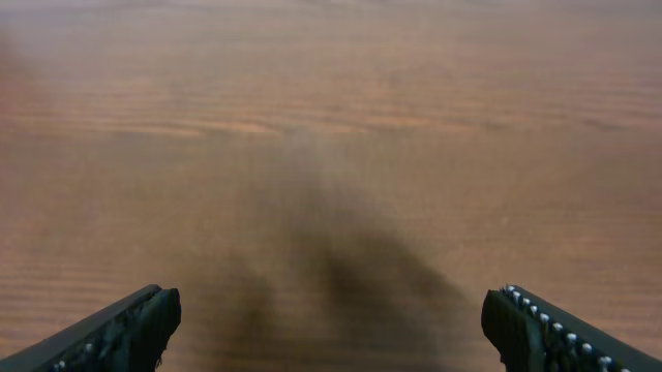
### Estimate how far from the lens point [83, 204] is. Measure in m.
0.223 metres

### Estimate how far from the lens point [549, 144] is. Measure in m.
0.250 metres

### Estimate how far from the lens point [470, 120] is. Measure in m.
0.268 metres

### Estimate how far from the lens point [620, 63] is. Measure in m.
0.315 metres

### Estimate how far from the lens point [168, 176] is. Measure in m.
0.237 metres

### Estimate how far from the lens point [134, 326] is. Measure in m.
0.080 metres

